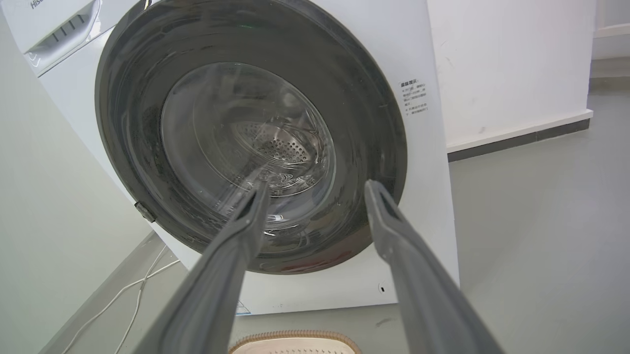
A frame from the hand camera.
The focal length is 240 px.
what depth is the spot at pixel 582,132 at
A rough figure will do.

roughly 0.78m

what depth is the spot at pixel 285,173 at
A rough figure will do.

roughly 0.46m

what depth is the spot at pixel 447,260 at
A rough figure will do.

roughly 0.43m

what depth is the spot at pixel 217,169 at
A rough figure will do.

roughly 0.47m

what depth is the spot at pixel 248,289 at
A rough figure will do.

roughly 0.63m

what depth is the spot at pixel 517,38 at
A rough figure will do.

roughly 0.67m

